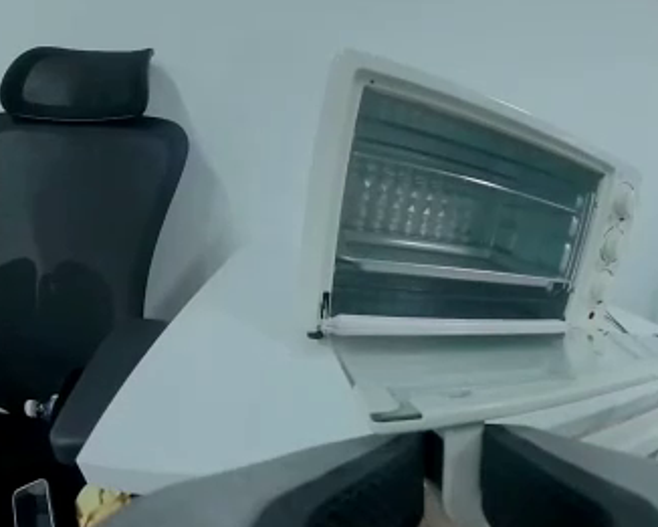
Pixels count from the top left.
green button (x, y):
not in this picture
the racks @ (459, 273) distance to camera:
30.7 centimetres
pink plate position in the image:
no pink plate visible
